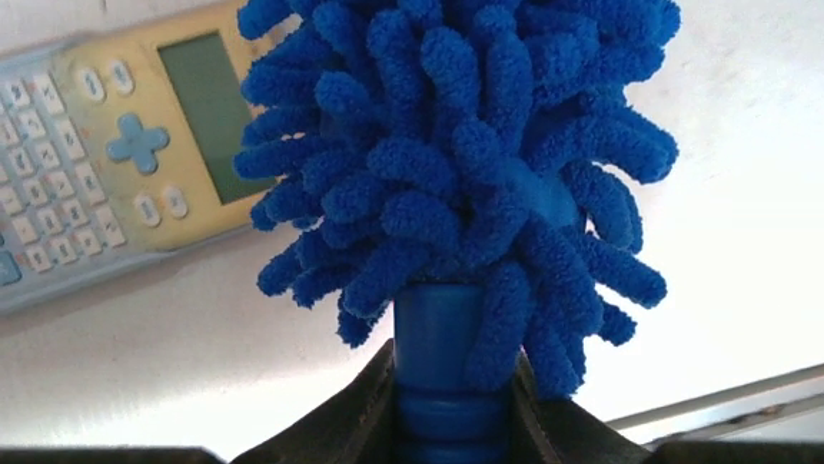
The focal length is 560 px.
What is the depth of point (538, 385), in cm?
10.8
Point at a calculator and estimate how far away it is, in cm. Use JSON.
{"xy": [122, 122], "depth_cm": 19.7}
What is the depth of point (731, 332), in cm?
28.6
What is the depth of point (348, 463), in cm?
7.1
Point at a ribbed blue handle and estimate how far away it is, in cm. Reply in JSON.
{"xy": [449, 428], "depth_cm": 10.4}
